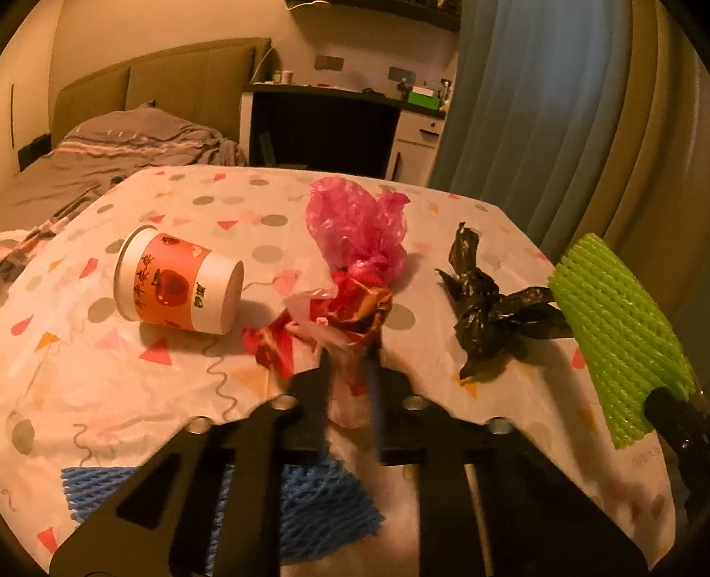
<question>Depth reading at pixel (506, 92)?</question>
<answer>63.3 cm</answer>
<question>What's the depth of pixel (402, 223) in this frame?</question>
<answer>26.1 cm</answer>
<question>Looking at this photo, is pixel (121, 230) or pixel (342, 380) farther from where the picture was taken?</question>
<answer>pixel (121, 230)</answer>
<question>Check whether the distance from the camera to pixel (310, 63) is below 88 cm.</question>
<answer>no</answer>
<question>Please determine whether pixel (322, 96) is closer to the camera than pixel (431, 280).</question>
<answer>no</answer>
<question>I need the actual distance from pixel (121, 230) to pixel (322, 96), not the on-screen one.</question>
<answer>121.6 cm</answer>
